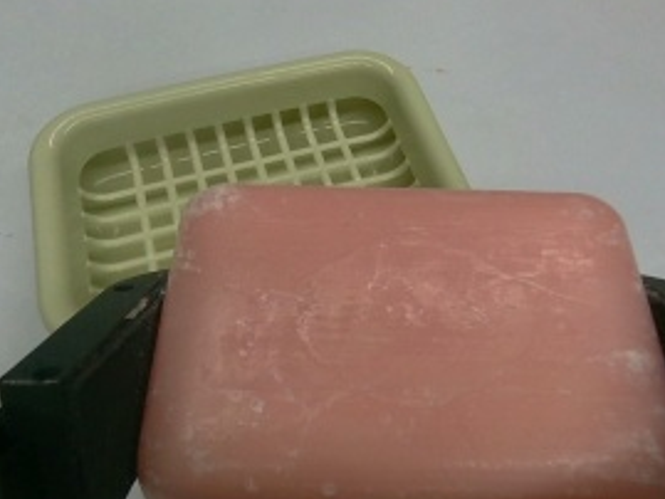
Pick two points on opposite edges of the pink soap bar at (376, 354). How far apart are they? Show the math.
Real size ≈ 7.1 cm
Edges: (156, 351), (660, 359)
Size in pixels = √((660 - 156)² + (359 - 351)²) = 504 px
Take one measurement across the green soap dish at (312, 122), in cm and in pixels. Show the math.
Real size ≈ 12.0 cm
Edges: (36, 227), (420, 96)
Size in pixels = √((420 - 36)² + (227 - 96)²) = 406 px
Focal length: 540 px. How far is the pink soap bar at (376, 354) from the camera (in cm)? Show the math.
Depth = focal length · real size / size in pixels = 540 · 7.1 / 504 = 7.6 cm
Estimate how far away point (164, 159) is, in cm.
17.7
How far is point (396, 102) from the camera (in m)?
0.175
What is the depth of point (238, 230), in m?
0.083
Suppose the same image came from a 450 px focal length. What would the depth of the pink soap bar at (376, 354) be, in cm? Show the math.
Depth = focal length · real size / size in pixels = 450 · 7.1 / 504 = 6.3 cm
